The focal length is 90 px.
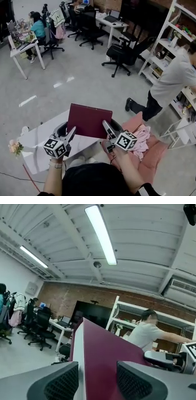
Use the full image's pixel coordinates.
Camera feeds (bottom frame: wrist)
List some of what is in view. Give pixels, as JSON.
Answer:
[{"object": "book", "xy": [101, 369]}]

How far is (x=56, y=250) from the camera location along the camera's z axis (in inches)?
103.12

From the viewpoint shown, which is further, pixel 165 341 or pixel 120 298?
pixel 120 298

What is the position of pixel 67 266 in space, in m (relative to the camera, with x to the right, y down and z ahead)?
(-1.284, -1.523, 3.483)

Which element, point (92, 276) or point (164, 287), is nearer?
point (164, 287)

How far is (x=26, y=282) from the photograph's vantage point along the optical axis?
3.833m

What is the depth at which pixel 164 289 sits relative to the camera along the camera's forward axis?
2251 mm

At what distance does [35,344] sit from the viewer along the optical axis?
1967mm

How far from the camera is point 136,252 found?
6.028ft

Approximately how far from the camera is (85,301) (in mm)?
3313

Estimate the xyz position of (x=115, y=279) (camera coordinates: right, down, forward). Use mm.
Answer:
(658, -868, 3205)

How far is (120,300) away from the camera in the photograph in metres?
2.857

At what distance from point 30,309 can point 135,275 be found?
3.385 meters

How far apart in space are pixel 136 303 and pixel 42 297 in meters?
4.703

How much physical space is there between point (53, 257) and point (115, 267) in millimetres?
2396

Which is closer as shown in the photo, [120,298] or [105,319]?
[105,319]

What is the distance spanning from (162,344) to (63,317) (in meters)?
3.296

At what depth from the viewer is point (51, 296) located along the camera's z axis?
411.6 cm
